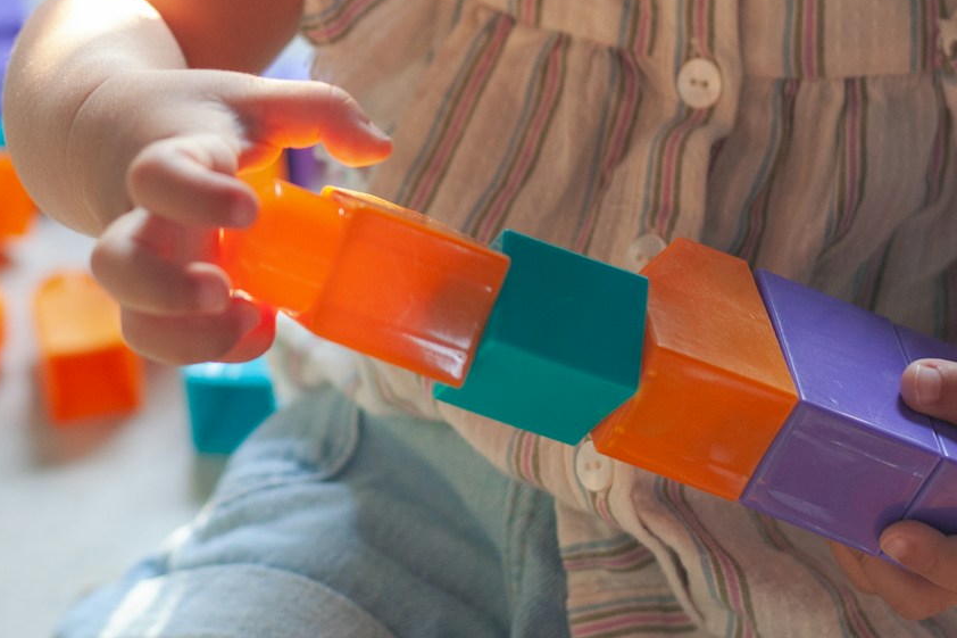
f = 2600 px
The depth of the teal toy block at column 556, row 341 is 52.6 cm.
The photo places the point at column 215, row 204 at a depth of 51.2 cm.
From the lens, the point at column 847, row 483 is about 55.9 cm away.
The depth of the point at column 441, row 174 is 65.8 cm.
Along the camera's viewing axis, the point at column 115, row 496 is 81.4 cm out.
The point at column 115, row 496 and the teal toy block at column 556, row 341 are 32.1 cm apart.
